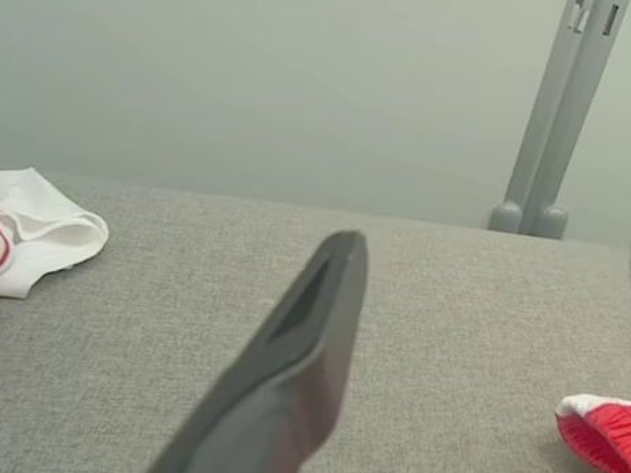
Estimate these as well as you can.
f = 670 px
What's the camera depth reading for the surface at 166,23?
70.2 cm
What's the camera depth reading for the surface at 527,252?
46.5 cm
What's the camera depth reading for the surface at 15,443?
27.6 cm
What's the camera depth reading for the surface at 600,45?
70.0 cm
